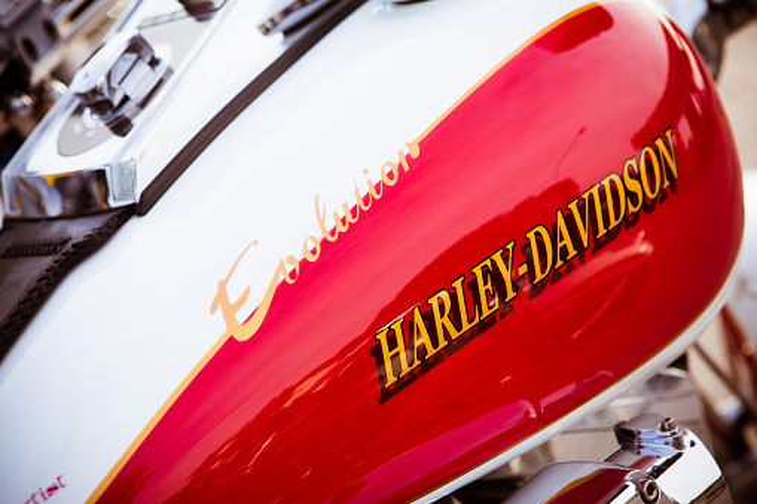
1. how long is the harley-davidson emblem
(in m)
around 0.210 metres
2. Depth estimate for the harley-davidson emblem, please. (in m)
around 0.748 metres
